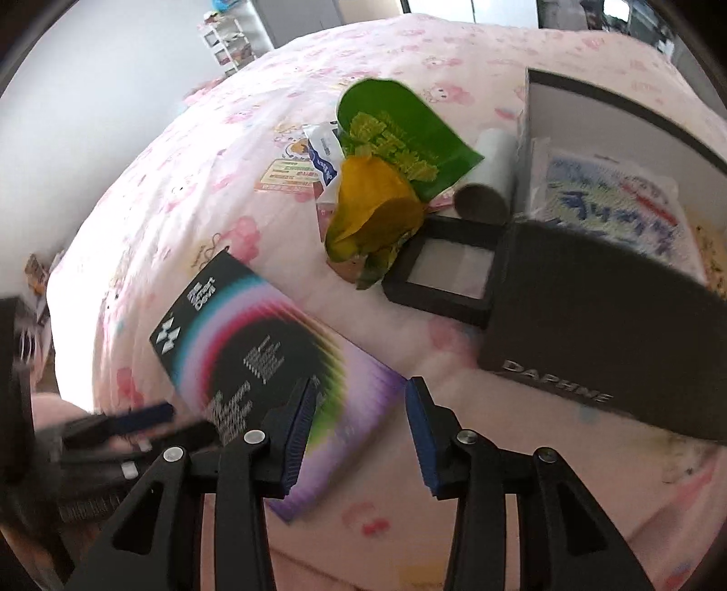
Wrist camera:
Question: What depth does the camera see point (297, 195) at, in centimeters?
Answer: About 26.3 cm.

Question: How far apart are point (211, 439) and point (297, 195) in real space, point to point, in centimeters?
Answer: roughly 23.2 cm

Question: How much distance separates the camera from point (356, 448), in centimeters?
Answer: Estimated at 14.5 cm.

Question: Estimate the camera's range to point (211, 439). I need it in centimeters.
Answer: That's 14.8 cm.

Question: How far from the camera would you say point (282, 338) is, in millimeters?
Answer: I'd estimate 175 mm.

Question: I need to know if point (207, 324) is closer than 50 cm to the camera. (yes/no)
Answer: yes

